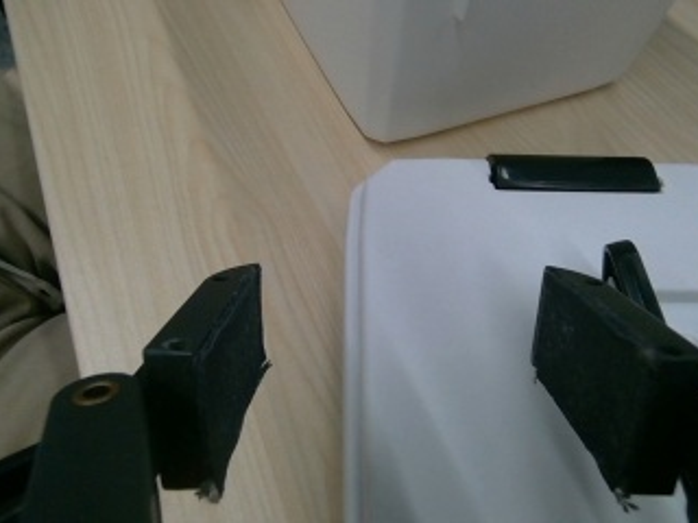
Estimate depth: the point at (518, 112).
0.244 m

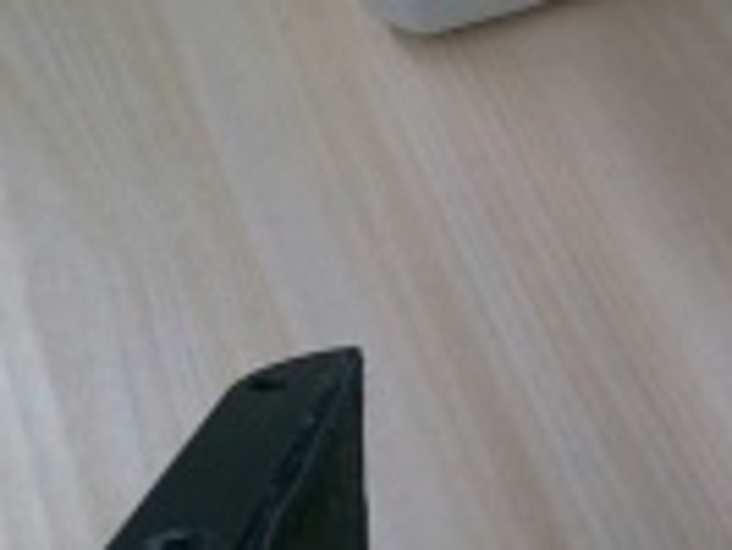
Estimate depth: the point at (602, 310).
0.195 m

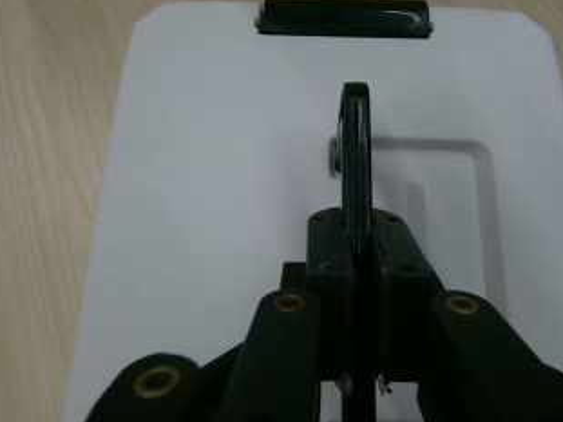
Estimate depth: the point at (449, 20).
0.151 m

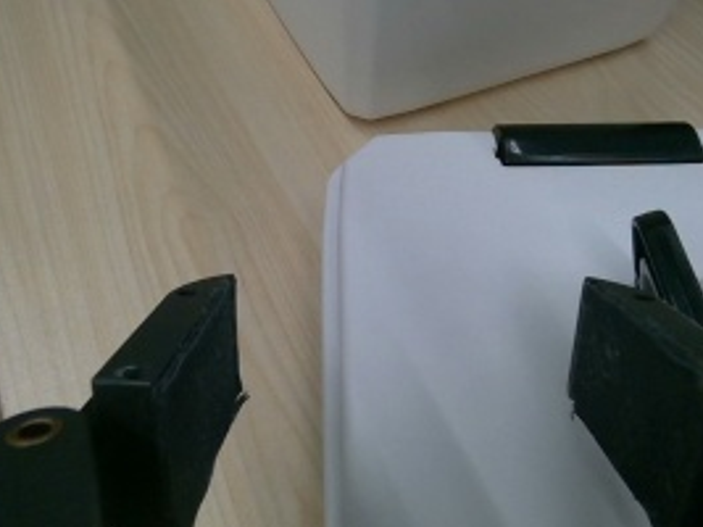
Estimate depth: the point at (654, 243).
0.127 m

